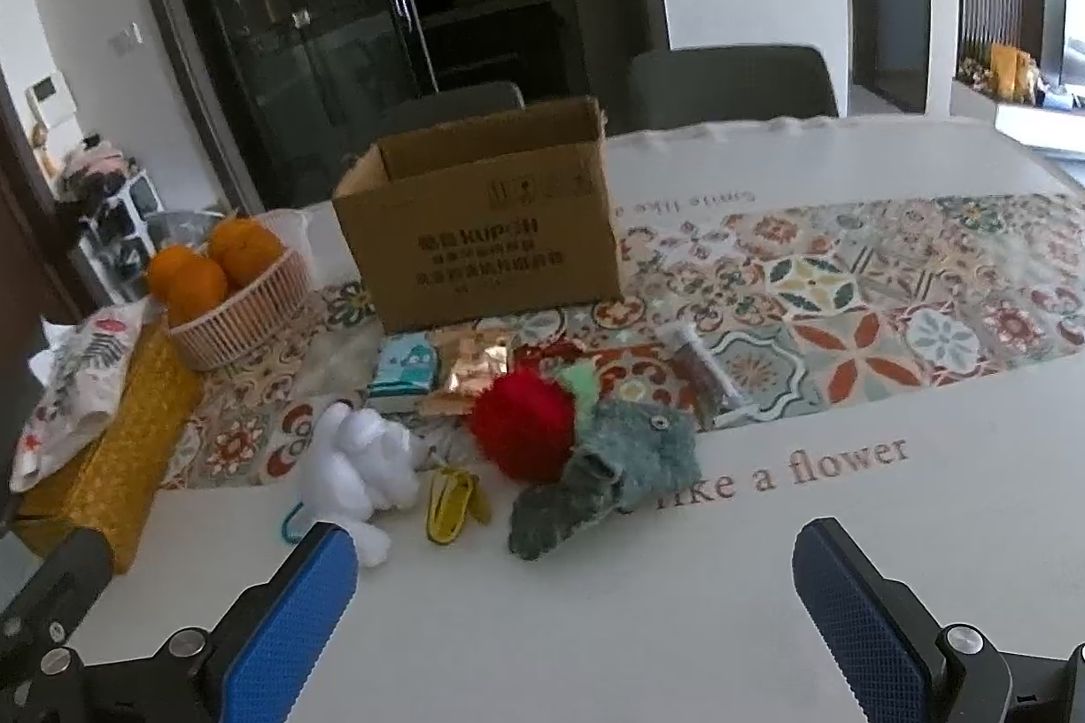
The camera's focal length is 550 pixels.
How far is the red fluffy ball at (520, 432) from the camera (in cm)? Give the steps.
True size: about 6.7 cm
Edges: (503, 472), (544, 378)
Apparent size = sqrt((544 - 503)^2 + (472 - 378)^2) = 103 px
Distance from the camera = focal length * true size / apparent size = 550 * 6.7 / 103 = 35.8 cm
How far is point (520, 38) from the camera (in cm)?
162.6
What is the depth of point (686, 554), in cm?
30.8
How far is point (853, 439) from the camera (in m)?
0.341
